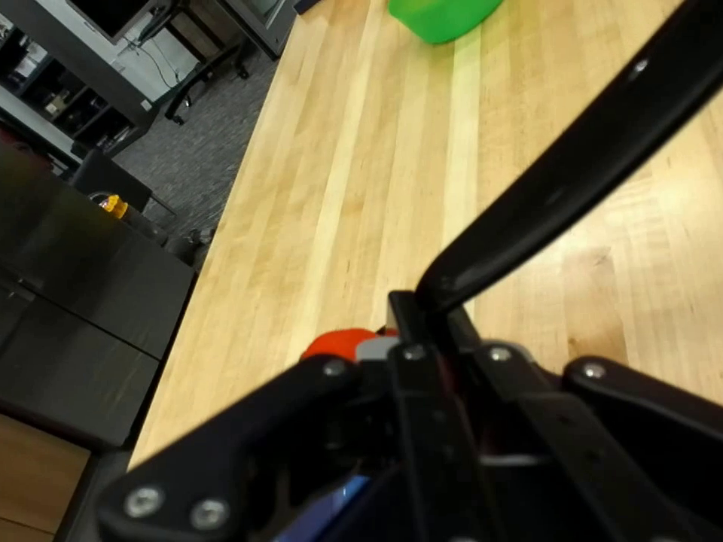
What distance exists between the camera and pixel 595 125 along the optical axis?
0.099 m

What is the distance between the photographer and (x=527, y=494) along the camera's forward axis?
89 millimetres

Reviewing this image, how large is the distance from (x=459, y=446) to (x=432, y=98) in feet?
1.484

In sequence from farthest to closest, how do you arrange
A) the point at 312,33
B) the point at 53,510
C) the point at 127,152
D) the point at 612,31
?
the point at 127,152 > the point at 53,510 > the point at 312,33 > the point at 612,31

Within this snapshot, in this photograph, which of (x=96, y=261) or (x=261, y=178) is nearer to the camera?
(x=261, y=178)

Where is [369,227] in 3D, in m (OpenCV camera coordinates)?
(0.006, -0.036, 0.453)

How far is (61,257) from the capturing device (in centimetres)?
233.9

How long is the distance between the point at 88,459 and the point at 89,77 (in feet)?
11.850

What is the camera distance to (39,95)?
4.930 metres

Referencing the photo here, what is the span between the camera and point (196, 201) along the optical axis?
3.538m

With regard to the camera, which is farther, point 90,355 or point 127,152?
point 127,152

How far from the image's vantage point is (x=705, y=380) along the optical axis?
0.242 m

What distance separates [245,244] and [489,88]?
0.925 feet

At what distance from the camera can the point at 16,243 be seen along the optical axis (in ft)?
7.182

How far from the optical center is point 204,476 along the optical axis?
0.086 m

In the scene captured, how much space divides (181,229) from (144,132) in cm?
234.9

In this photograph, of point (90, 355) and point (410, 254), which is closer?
point (410, 254)

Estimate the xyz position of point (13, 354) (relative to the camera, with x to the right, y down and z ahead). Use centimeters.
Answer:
(-136.9, 33.0, 209.3)

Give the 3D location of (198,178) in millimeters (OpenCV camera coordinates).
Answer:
(-1126, -643, 3750)

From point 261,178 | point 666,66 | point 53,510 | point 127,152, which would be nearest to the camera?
point 666,66

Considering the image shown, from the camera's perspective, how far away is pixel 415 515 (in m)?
0.072

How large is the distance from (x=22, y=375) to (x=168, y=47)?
361.0cm

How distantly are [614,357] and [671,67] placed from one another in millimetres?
210
